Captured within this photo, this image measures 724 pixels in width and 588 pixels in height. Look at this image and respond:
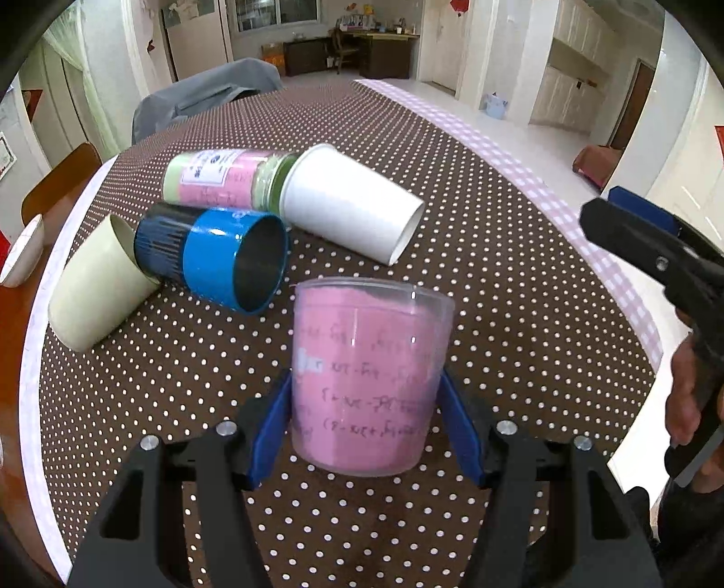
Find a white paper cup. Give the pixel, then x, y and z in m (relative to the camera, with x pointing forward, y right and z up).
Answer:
(348,208), at (0.173, -0.010, 0.061)

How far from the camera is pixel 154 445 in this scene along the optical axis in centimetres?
5.6

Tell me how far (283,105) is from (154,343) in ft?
1.550

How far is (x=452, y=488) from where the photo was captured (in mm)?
127

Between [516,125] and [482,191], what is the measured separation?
3121mm

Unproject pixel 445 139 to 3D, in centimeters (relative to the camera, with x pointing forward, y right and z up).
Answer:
(32.7, 11.3, 22.6)

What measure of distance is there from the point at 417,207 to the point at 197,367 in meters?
0.182

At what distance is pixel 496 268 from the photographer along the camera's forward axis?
209 millimetres

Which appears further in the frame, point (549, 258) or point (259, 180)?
point (549, 258)

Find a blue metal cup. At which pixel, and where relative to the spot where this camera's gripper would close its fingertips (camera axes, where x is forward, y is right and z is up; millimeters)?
(217,258), offset (6, -80, 60)

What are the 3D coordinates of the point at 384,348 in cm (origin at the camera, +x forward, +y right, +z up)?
(8.7, 0.6, -1.4)

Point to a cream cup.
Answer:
[94,289]

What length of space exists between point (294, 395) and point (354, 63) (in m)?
4.763

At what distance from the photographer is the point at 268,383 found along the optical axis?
6.23 inches

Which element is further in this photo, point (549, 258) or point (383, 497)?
point (549, 258)

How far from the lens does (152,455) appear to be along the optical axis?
0.052 metres

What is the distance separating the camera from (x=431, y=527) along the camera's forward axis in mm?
114

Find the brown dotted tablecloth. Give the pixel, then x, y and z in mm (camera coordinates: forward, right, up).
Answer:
(497, 281), at (202, 106, 18)

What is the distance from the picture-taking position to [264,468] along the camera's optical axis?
68 mm

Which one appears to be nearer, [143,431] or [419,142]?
[143,431]

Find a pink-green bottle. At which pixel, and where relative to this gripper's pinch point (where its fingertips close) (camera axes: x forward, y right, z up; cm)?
[217, 177], offset (4.8, -11.3, 13.2)

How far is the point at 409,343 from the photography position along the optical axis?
0.293 ft
